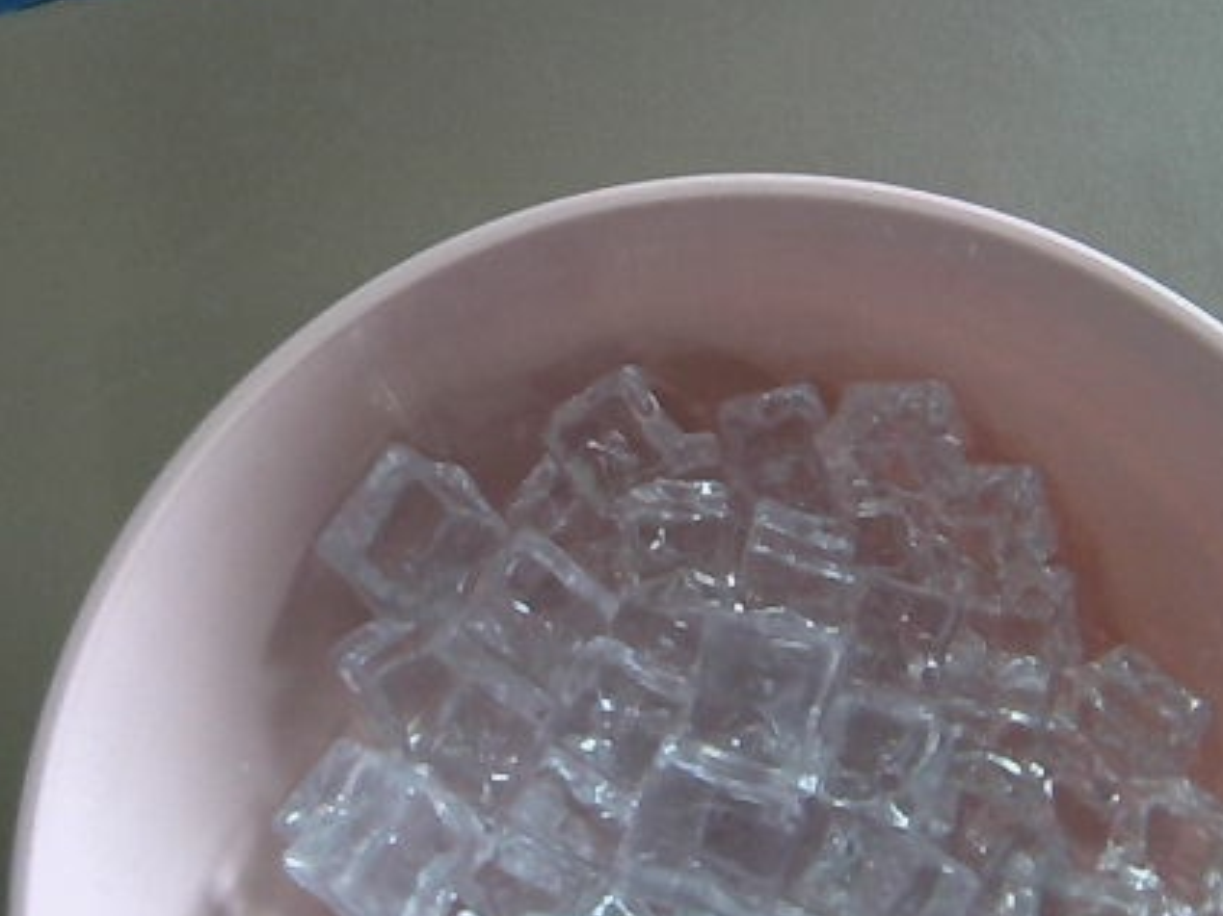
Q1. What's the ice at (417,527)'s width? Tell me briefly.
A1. The span of the ice at (417,527) from edge to edge is 2.5cm.

